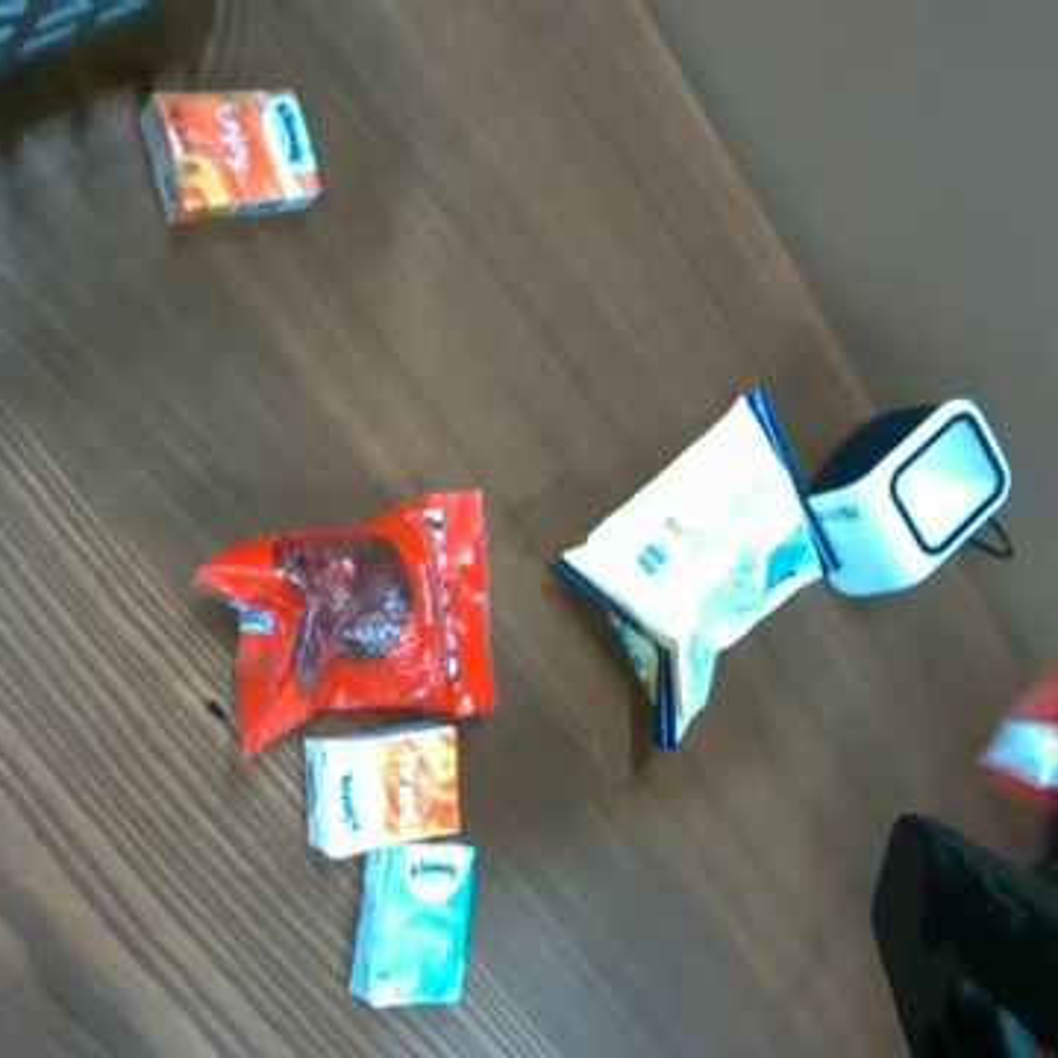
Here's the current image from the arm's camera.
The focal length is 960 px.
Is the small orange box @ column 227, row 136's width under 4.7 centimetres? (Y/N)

N.

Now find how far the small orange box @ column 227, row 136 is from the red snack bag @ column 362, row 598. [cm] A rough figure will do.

22

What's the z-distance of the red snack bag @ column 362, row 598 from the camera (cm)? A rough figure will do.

43

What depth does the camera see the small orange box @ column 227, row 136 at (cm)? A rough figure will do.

44

